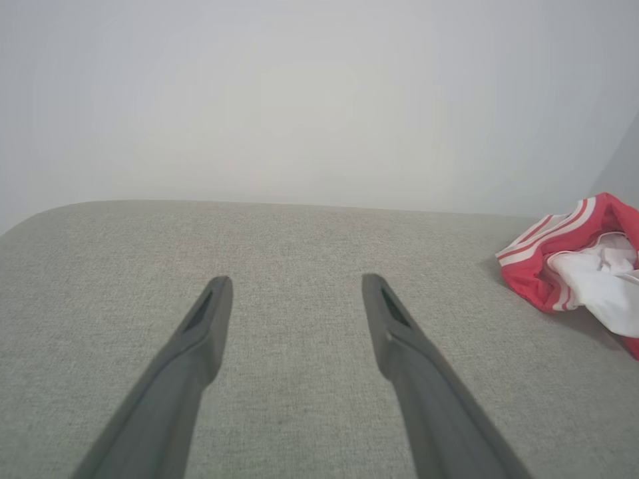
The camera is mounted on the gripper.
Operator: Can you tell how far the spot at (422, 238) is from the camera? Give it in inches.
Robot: 14.9 inches
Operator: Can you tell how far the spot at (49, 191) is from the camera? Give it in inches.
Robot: 20.2 inches
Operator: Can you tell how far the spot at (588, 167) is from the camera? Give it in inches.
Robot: 26.8 inches
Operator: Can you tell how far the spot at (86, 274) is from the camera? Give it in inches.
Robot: 11.1 inches
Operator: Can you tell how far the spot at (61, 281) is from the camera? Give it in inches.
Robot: 10.7 inches
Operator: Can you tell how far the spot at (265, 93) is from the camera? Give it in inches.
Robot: 19.4 inches
